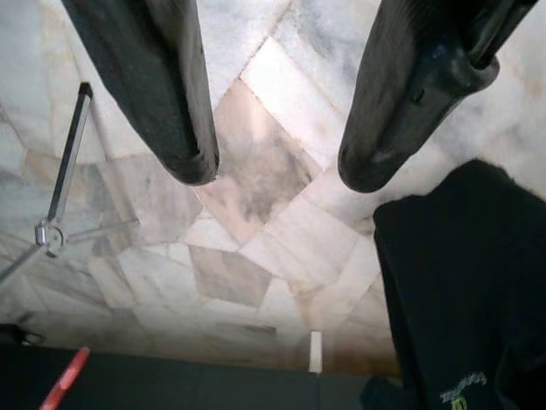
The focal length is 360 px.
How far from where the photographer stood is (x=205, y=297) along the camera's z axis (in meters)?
1.188

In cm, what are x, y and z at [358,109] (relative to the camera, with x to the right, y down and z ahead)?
(2.1, -2.4, 8.9)

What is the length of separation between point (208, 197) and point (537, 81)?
81.3 cm

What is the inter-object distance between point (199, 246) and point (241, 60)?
565 mm

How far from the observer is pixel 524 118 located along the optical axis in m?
0.780

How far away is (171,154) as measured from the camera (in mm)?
75

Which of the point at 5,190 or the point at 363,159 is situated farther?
the point at 5,190

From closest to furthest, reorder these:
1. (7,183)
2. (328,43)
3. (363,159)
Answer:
1. (363,159)
2. (328,43)
3. (7,183)

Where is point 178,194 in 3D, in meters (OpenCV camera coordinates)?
(-0.268, -0.030, 1.009)

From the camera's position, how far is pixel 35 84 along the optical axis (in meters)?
0.833

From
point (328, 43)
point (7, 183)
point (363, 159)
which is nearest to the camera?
point (363, 159)

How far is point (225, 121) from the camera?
0.830m

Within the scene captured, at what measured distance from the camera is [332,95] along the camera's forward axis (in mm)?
828

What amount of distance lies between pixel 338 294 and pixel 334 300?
25mm

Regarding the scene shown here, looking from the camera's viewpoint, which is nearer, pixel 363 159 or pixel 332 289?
pixel 363 159

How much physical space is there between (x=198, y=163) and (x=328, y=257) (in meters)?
1.009

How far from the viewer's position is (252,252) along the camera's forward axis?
40.54 inches

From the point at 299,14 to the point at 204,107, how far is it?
724 millimetres

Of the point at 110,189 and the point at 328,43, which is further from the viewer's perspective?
the point at 110,189

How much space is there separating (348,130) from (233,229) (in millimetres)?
988

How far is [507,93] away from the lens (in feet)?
2.488

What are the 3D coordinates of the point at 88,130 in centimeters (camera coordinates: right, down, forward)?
(-48.0, -19.3, 91.6)

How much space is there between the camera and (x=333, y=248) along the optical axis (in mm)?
1044
